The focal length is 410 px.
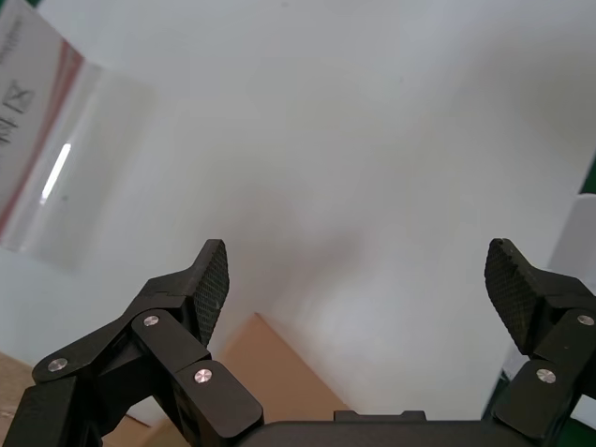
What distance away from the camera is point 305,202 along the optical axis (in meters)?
0.41

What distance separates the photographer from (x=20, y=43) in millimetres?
324

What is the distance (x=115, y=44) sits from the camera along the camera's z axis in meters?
0.40

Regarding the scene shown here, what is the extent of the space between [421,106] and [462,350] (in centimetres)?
27.1

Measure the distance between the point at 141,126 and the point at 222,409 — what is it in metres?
0.37

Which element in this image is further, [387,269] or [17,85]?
[387,269]

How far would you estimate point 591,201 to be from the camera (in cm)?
85.4

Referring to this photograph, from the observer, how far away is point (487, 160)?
1.428 ft

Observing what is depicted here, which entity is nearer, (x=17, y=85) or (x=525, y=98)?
(x=17, y=85)

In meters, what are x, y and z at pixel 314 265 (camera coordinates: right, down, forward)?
(0.017, 0.043, 0.415)

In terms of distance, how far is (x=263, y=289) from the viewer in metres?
0.41

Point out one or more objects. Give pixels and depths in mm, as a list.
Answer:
- small box (274, 375): 399 mm

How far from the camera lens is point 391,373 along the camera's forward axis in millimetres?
425

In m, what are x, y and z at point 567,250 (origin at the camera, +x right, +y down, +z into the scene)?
(0.583, 0.059, 0.840)

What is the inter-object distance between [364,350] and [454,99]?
0.28 m

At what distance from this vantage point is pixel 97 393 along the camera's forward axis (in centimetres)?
9.8

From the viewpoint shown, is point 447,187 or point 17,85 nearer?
point 17,85

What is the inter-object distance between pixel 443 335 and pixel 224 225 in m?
0.26
